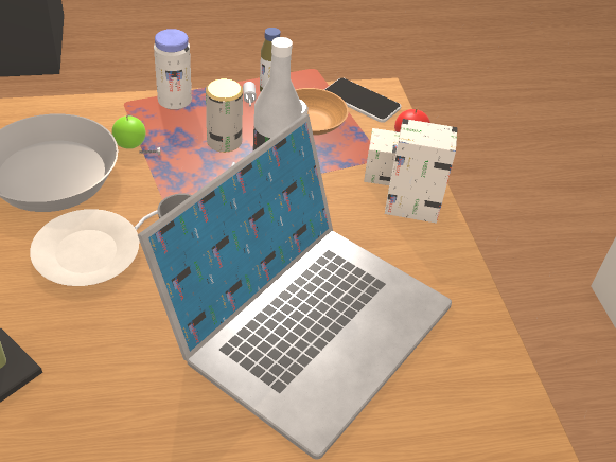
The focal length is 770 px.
[INFO] the can at x=224, y=114 compared to the laptop at x=284, y=295, nearer: The laptop
[INFO] nearest to cam (the box at x=421, y=170|the point at x=314, y=395): The point at x=314, y=395
[INFO] the point at x=515, y=332 observed depth: 1.172 meters
[INFO] estimated depth of the point at x=142, y=138: 1.392 meters
[INFO] 3D dist the box at x=421, y=170 to the plate at x=84, y=247: 0.557 meters
[INFO] the laptop at x=284, y=295 distance from the can at x=224, y=114: 0.373 meters
[INFO] lens-to-plate at x=84, y=247 distance: 1.221 meters
[INFO] the point at x=402, y=357 camera range: 1.107 meters
